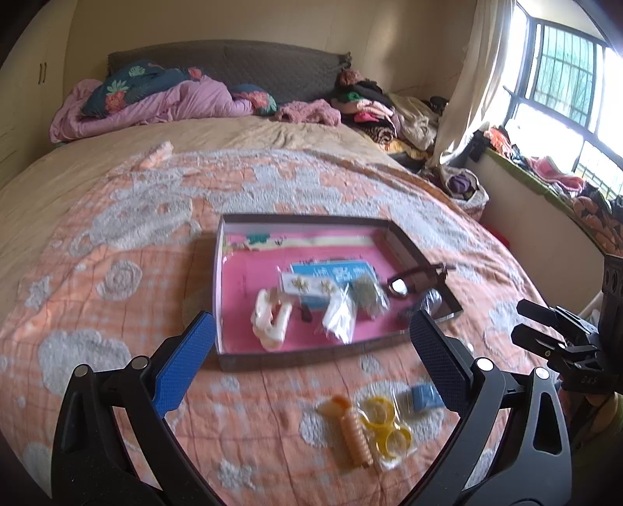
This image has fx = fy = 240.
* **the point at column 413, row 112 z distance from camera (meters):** 1.52
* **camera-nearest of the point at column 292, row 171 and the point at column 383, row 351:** point at column 383, row 351
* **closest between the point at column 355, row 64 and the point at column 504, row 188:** point at column 504, row 188
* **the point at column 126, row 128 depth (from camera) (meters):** 0.93
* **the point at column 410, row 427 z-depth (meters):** 0.18
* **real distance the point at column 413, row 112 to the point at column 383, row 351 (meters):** 1.86
